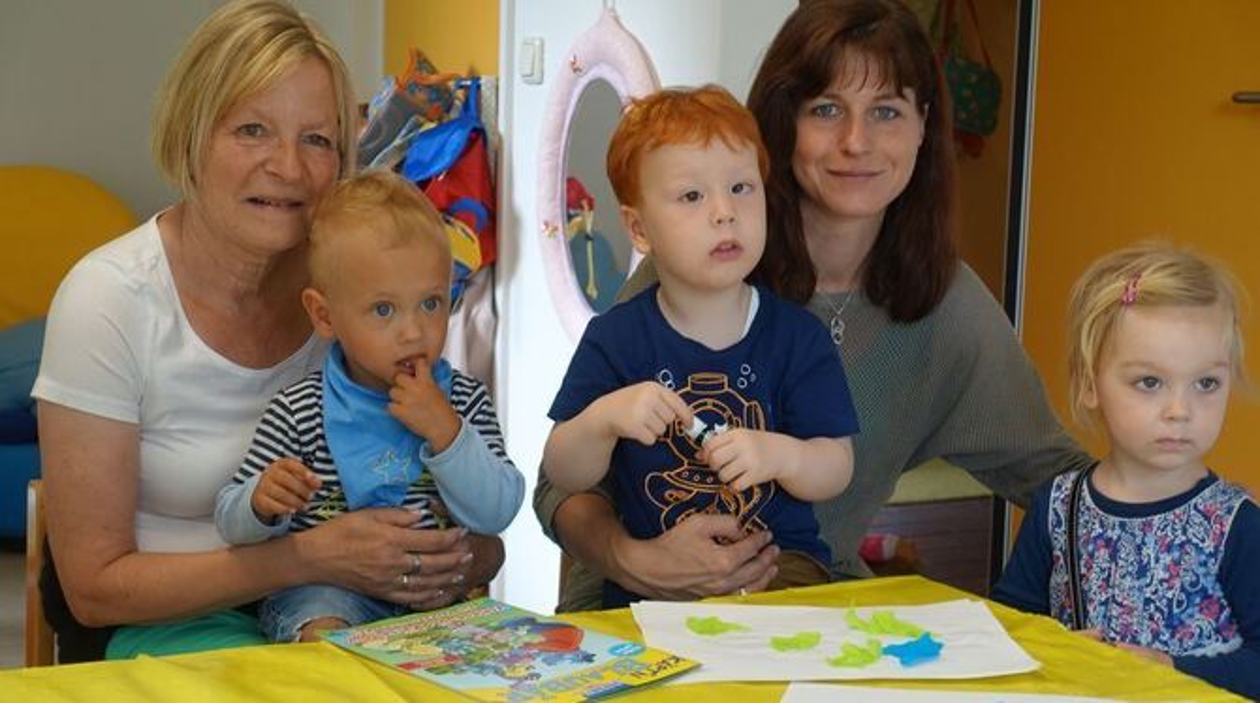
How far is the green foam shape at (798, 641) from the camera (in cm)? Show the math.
Edge pixels: (770, 645), (821, 638)
True size: about 4.5 cm
Apparent size = sqrt((821 - 770)^2 + (645 - 638)^2) = 51 px
Focal length: about 1530 px
Depth = focal length * true size / apparent size = 1530 * 4.5 / 51 = 135.0 cm
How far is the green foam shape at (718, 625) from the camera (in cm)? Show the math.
Edge pixels: (686, 627), (744, 627)
True size: about 5.3 cm
Apparent size = 744 - 686 = 58 px
Depth = focal length * true size / apparent size = 1530 * 5.3 / 58 = 139.8 cm
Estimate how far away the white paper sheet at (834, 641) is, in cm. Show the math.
Edge pixels: (646, 643), (1016, 641)
True size: about 32.8 cm
Apparent size = sqrt((1016 - 646)^2 + (643 - 641)^2) = 370 px
Depth = focal length * true size / apparent size = 1530 * 32.8 / 370 = 135.6 cm
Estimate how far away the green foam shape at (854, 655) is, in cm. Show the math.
Edge pixels: (827, 660), (881, 653)
True size: about 4.7 cm
Apparent size = sqrt((881 - 827)^2 + (660 - 653)^2) = 54 px
Depth = focal length * true size / apparent size = 1530 * 4.7 / 54 = 133.2 cm
